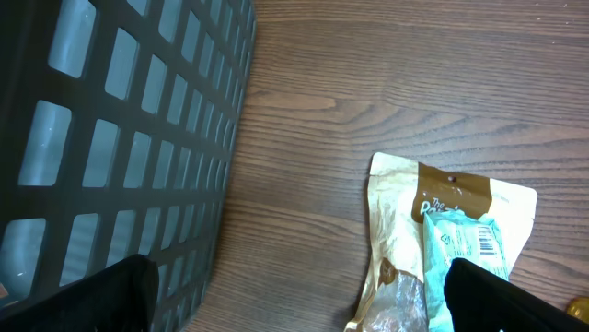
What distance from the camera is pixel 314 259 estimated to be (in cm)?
30.6

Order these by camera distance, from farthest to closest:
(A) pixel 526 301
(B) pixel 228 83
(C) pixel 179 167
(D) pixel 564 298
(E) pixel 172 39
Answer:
(D) pixel 564 298
(B) pixel 228 83
(C) pixel 179 167
(E) pixel 172 39
(A) pixel 526 301

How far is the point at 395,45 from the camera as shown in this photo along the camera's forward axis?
1.028 ft

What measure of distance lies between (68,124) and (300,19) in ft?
0.953

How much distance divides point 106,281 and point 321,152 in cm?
25.5

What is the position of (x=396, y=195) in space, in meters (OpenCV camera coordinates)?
(0.092, 0.026, 0.272)

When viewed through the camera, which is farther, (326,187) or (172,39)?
(326,187)

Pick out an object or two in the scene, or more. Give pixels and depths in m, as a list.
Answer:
- basket (120, 138): 0.121 m
- snack pouch (443, 239): 0.239 m

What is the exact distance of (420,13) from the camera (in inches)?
12.32

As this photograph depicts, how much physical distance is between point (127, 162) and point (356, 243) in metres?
0.232

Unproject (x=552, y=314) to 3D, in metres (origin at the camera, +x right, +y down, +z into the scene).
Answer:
(0.053, 0.030, 0.061)

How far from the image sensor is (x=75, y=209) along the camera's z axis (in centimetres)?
10.4

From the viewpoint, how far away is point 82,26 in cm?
9.5

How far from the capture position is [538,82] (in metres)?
0.289

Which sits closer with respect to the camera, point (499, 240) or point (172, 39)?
point (172, 39)

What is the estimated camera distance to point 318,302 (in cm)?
30.1

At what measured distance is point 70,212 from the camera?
0.102 m

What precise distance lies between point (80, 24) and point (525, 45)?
0.366m
